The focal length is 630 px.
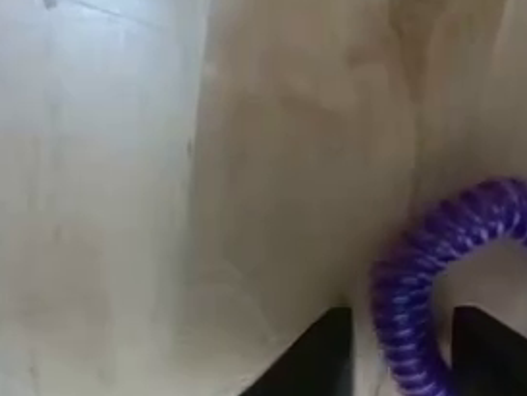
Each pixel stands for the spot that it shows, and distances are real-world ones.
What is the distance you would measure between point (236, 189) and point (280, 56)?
21 mm

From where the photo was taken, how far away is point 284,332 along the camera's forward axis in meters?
0.104

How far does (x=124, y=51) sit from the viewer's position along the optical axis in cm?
9.3

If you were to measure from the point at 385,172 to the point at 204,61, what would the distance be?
3.2cm

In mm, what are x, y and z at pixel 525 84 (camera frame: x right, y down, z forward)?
(41, -18, 95)

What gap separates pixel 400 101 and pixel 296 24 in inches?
0.76

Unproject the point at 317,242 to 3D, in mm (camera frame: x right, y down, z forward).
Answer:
(9, 7, 100)

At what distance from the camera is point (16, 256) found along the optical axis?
100mm

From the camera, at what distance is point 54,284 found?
10.1cm

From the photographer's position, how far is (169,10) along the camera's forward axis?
92 mm

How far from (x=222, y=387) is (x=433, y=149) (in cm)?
5.2

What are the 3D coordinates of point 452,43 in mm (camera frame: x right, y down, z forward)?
(29, -23, 93)

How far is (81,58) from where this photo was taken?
9.4 centimetres

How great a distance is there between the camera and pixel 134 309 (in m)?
0.103

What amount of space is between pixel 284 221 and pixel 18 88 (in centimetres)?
4.2

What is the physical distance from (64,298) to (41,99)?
0.099 ft

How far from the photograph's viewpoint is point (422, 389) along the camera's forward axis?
0.098 m

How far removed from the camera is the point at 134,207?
0.099 metres
